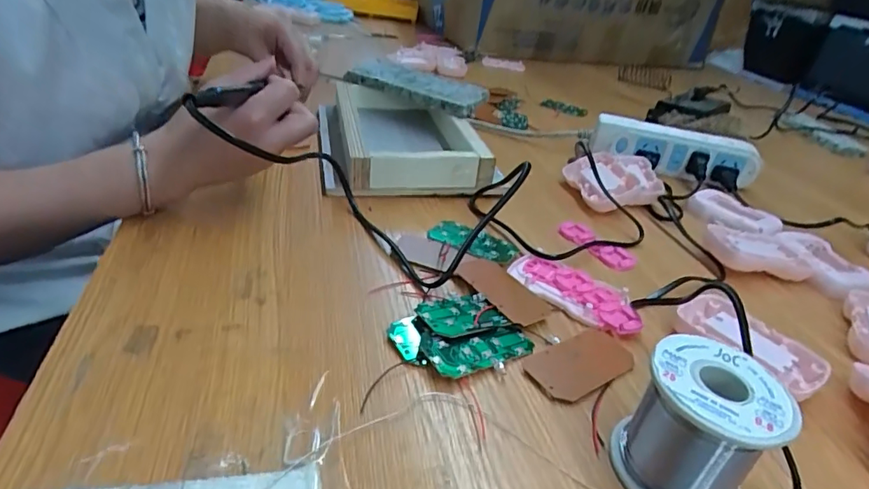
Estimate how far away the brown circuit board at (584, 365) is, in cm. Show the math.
Opposite edges: (539, 386), (622, 345)
True size ≈ 5.8 cm
Size in pixels = √((622 − 539)² + (386 − 345)²) = 93 px
Focal length ≈ 510 px
Distance from the camera = focal length × true size / size in pixels = 510 × 5.8 / 93 = 31.8 cm
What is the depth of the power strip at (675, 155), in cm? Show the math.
Opposite edges: (591, 134), (760, 169)
True size ≈ 21.0 cm
Size in pixels = √((760 − 591)² + (169 − 134)²) = 173 px
Distance from the camera = focal length × true size / size in pixels = 510 × 21.0 / 173 = 61.9 cm
